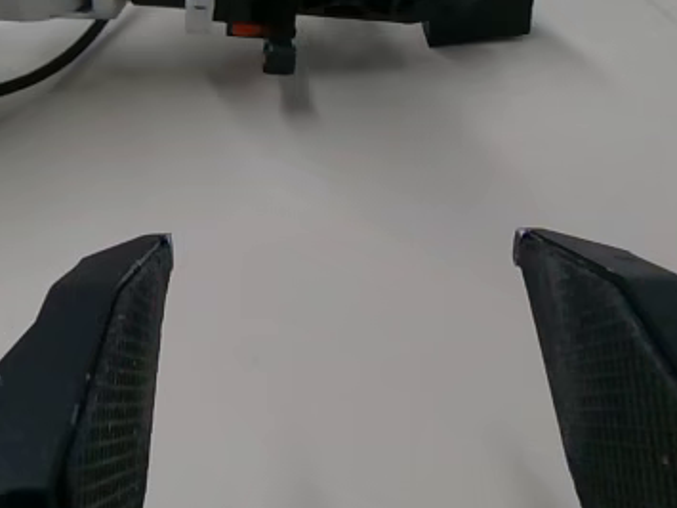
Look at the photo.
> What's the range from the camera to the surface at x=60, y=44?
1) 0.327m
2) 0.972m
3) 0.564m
1
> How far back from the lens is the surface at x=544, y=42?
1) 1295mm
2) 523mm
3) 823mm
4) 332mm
4
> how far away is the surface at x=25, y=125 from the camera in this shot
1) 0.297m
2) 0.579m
1
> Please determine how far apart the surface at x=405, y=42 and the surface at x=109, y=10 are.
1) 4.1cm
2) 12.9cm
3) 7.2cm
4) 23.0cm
2
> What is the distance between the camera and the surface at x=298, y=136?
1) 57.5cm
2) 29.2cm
2
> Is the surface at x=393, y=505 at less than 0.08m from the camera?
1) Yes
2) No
2
